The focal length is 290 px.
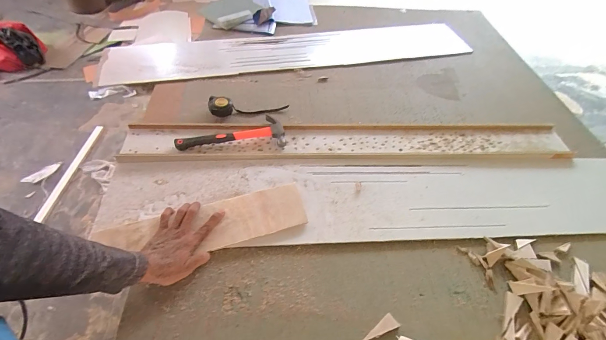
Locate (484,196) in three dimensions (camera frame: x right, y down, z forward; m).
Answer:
(0.422, 0.062, 0.684)

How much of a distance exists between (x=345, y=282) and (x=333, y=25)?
3.021 feet

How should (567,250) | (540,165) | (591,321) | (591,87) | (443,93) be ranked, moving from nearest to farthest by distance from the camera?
(591,321), (567,250), (540,165), (443,93), (591,87)

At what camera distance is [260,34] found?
1.073m

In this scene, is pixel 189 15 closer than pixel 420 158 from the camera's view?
No

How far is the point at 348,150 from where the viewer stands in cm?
75.1

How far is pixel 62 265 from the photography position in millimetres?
391

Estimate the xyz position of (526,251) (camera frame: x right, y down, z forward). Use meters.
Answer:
(0.465, 0.169, 0.611)

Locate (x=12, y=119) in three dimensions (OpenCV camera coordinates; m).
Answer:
(-1.775, -0.306, 1.799)

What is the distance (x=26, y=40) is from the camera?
6.448ft

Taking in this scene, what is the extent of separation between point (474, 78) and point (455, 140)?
309 mm

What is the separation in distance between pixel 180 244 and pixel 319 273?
0.885 ft

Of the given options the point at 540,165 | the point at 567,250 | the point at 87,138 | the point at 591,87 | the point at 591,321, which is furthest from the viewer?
the point at 591,87

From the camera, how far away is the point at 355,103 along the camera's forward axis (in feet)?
2.873

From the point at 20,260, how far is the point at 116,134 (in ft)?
5.407

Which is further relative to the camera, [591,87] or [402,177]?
[591,87]

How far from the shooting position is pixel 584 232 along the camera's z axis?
0.644 meters

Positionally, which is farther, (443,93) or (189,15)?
(189,15)

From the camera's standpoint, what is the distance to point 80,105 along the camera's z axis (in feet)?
6.116

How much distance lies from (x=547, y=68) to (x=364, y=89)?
2090mm

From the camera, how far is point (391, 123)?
831mm

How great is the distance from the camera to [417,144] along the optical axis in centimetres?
77.1

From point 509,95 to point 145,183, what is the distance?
106.3 centimetres
